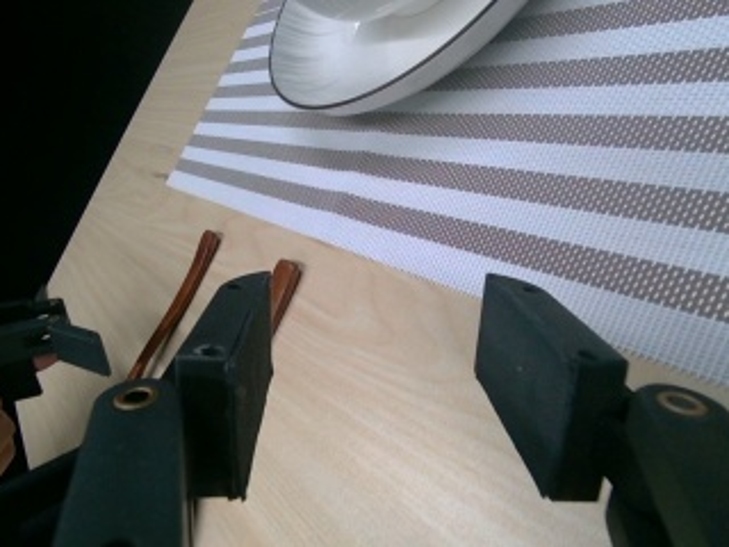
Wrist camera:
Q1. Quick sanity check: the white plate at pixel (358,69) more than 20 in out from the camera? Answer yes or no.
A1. no

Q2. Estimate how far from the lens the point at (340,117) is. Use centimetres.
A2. Approximately 27 cm.

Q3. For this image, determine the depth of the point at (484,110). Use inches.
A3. About 8 in.

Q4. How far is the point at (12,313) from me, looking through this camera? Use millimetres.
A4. Close to 279 mm.

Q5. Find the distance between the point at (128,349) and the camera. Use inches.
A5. 13 in, roughly.

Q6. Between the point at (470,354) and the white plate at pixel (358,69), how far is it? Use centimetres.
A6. About 17 cm.

